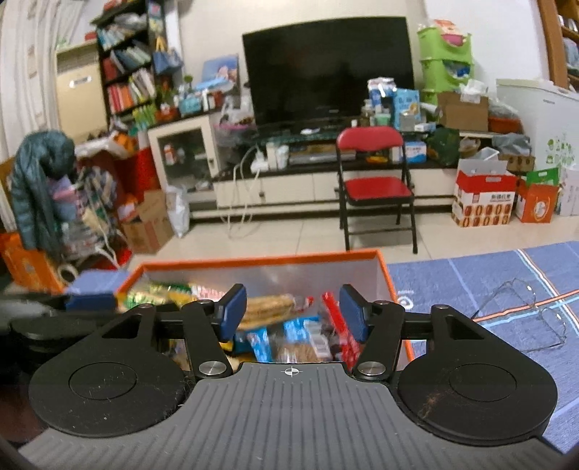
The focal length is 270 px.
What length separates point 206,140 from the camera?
1478 mm

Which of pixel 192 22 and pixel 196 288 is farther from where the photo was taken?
pixel 192 22

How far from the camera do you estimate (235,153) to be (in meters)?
1.56

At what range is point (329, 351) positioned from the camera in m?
0.18

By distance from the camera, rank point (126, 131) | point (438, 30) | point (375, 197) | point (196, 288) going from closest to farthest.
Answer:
point (196, 288) < point (375, 197) < point (438, 30) < point (126, 131)

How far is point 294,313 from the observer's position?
0.787 feet

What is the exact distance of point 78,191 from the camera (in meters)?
1.01

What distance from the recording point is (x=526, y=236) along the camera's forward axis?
102.4cm

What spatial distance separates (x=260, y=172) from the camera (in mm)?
1425

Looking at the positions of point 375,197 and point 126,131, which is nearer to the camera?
point 375,197

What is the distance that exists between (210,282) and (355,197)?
0.83m

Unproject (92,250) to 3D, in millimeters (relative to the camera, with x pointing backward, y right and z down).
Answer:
(-1115, -1064, 122)

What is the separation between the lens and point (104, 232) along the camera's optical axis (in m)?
1.18

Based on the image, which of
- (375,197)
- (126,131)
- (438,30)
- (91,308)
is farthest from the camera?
(126,131)

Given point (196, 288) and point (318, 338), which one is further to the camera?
point (196, 288)

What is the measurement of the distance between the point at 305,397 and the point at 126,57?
2.36 metres

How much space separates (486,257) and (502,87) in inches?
67.54

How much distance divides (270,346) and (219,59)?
6.963ft

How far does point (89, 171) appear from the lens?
44.49 inches

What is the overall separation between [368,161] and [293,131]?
45.5 cm

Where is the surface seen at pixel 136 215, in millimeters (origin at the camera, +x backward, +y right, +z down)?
(-1366, -914, -68)

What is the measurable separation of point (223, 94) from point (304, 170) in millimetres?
827

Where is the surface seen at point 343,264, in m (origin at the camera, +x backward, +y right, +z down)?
(-0.270, 0.049, 0.038)
